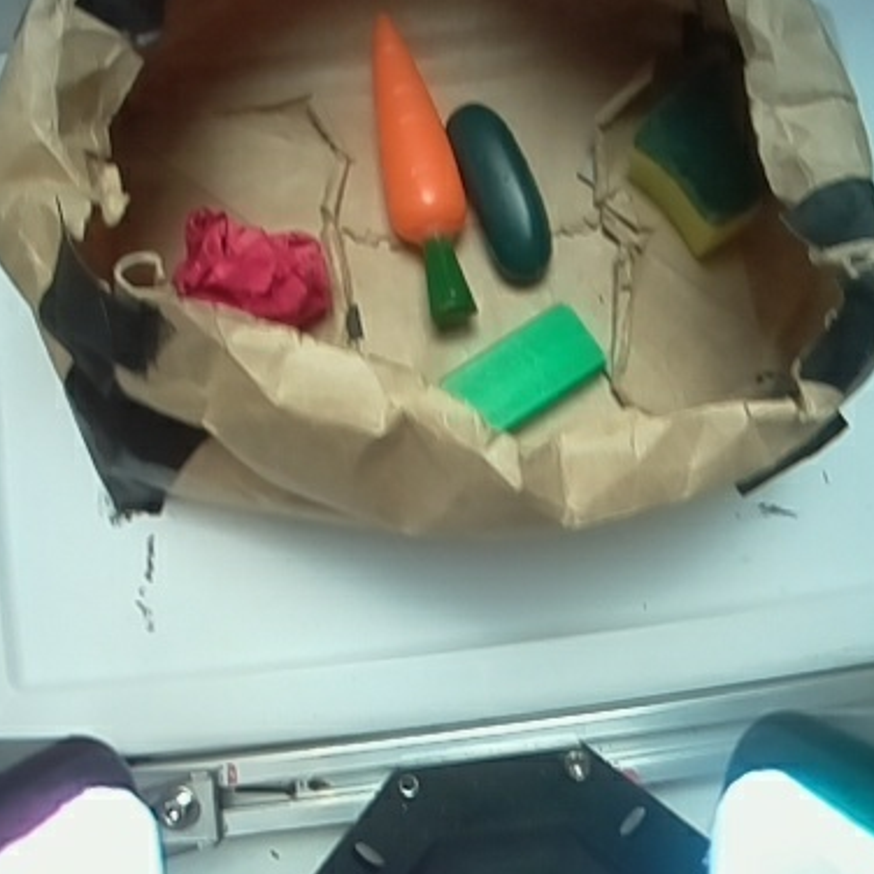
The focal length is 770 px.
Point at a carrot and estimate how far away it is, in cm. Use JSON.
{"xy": [414, 135], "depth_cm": 27.9}
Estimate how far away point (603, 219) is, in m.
0.287
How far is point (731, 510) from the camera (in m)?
0.272
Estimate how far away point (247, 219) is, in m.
0.294
